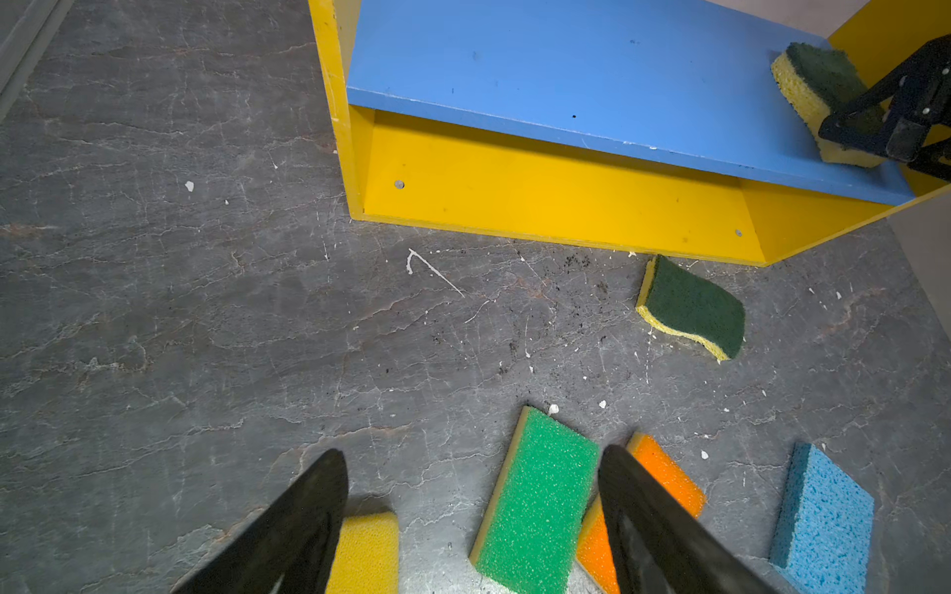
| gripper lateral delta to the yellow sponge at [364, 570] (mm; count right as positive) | -70 |
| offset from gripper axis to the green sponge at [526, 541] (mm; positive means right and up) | 40, -183 |
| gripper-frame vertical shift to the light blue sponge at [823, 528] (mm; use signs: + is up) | -241 |
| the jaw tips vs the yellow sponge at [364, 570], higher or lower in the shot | higher |
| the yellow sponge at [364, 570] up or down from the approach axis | down |
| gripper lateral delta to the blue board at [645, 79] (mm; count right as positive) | 141 |
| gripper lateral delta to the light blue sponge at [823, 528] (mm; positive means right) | 324 |
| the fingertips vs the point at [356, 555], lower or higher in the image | higher |
